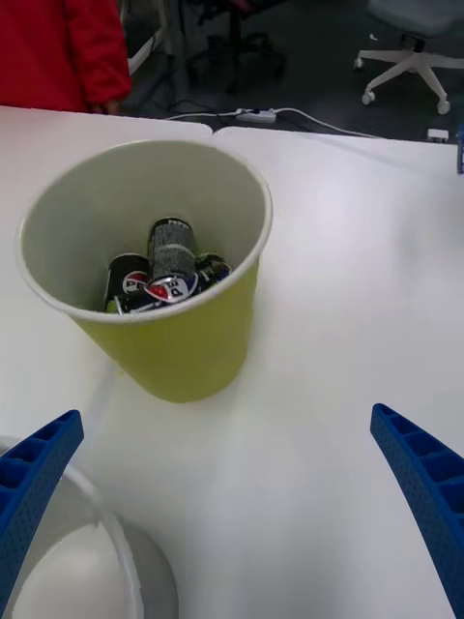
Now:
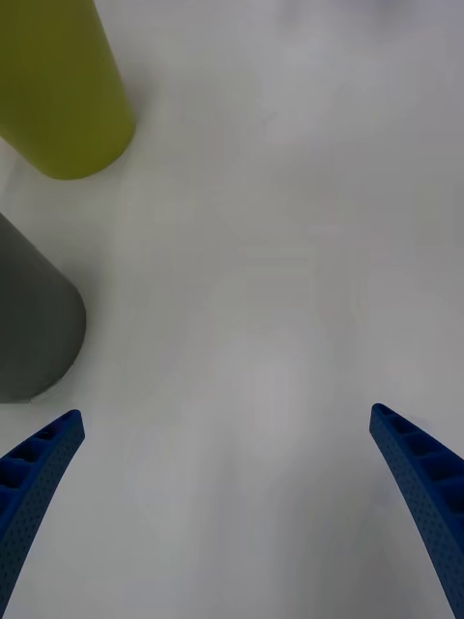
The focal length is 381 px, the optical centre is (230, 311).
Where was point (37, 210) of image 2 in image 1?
[126, 434]
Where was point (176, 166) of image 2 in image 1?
[291, 416]
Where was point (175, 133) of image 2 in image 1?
[290, 372]
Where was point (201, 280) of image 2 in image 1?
[323, 590]
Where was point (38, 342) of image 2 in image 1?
out of view
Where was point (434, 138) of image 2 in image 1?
out of view
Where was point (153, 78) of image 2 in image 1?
[265, 297]
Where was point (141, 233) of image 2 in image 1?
[250, 499]
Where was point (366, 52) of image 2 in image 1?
out of view
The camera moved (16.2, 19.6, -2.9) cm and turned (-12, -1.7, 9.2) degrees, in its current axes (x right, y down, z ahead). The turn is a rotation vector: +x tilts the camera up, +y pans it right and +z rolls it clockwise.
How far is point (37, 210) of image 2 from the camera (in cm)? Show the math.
Match in image 1: (126, 434)
Lens distortion: small
Corrected for the turn = (126, 434) rotated by (12, 1.7, -9.2) degrees = (156, 363)
Disparity in y = 363 - 210 = 153 px
Pixels from centre = 363 - 311 = 52 px
Depth = (focal length * move down - pixels from centre * move ahead) / disparity = (381 * 19.6 - 52 * (-2.9)) / 153 = (7467.6 - (-150.8)) / 153 = 7618.4 / 153 = 49.8 cm
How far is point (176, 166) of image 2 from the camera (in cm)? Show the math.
Match in image 1: (291, 416)
Lens distortion: small
Corrected for the turn = (291, 416) rotated by (12, 1.7, -9.2) degrees = (310, 323)
Disparity in y = 323 - 166 = 157 px
Pixels from centre = 323 - 311 = 12 px
Depth = (focal length * move down - pixels from centre * move ahead) / disparity = (381 * 19.6 - 12 * (-2.9)) / 157 = (7467.6 - (-34.8)) / 157 = 7502.4 / 157 = 47.8 cm
